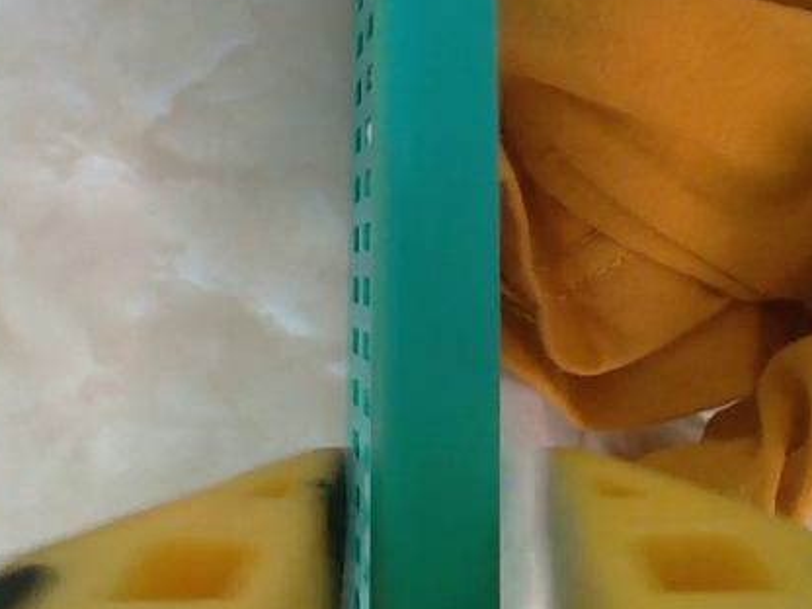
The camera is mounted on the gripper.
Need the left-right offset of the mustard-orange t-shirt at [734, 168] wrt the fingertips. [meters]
Right 0.063m

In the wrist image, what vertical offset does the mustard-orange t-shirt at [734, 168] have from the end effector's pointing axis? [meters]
Up 0.006m

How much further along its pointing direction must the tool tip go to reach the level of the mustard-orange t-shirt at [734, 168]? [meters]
0.082m

